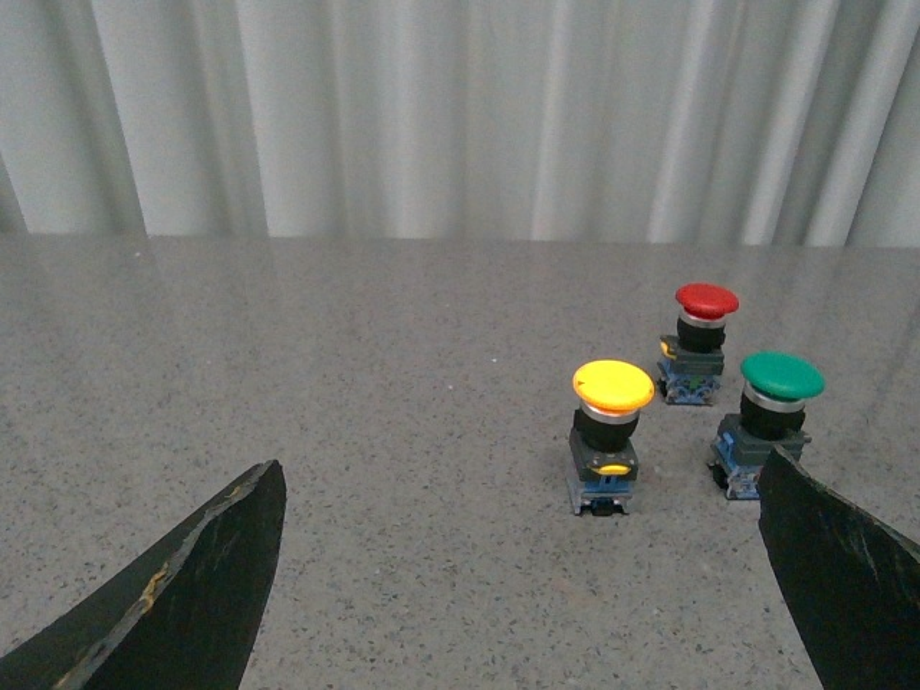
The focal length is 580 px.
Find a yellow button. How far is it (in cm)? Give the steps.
Position in the image: (614, 387)
Opposite edges: (574, 387), (653, 387)
Apparent span = 653 - 574 = 79 px
Actual span ≈ 3.8 cm
Depth = focal length × actual span / apparent span = 580 × 3.8 / 79 = 27.9 cm
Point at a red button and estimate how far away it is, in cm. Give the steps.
Position in the image: (705, 301)
Opposite edges: (679, 301), (738, 301)
Apparent span = 738 - 679 = 59 px
Actual span ≈ 3.6 cm
Depth = focal length × actual span / apparent span = 580 × 3.6 / 59 = 35.4 cm
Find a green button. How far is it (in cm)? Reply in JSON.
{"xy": [781, 374], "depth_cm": 28.6}
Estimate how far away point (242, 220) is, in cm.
71.4
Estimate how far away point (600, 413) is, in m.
0.271
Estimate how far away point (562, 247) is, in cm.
68.0
